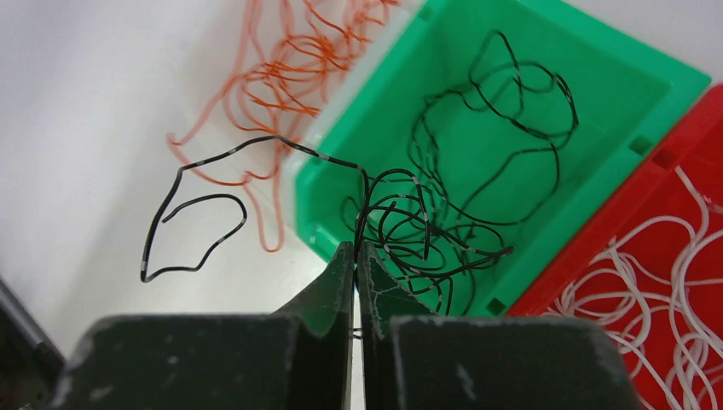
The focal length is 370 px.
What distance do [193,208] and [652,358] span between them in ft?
1.090

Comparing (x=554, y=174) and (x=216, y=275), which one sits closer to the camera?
(x=554, y=174)

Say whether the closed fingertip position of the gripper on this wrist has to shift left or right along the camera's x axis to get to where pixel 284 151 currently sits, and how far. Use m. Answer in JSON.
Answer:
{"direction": "left", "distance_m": 0.056}

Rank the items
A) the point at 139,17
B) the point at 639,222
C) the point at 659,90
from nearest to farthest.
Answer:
1. the point at 659,90
2. the point at 639,222
3. the point at 139,17

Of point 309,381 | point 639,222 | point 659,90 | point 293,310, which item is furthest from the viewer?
point 639,222

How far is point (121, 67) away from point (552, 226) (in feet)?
1.297

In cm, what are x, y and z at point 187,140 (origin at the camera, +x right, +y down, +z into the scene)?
(-15.0, -5.8, 32.1)

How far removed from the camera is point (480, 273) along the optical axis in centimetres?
23.2

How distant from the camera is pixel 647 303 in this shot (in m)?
0.197

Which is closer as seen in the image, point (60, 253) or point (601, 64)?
point (601, 64)

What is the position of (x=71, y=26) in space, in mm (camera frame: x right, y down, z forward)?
(-299, -187, 379)

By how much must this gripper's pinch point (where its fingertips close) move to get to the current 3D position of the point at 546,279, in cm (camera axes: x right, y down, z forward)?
(8.1, 1.4, 0.7)

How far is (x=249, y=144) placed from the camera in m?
0.298

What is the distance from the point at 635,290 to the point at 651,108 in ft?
0.334

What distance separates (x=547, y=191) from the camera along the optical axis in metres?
0.224

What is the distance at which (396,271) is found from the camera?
9.33 inches

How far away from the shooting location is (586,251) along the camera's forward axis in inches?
6.01

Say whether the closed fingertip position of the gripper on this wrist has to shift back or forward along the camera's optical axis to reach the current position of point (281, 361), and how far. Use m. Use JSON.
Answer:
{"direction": "back", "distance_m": 0.117}

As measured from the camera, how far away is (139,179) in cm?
33.8

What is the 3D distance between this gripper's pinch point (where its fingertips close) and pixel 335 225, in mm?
87

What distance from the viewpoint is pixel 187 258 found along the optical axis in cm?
31.5

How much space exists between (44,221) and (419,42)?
1.372 feet

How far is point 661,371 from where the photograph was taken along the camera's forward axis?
194mm

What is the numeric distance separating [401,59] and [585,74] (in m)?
0.089

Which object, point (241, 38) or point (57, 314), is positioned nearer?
point (241, 38)

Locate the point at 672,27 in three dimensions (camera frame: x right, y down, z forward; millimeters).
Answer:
(180, -103, 211)

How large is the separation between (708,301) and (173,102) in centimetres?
40.3
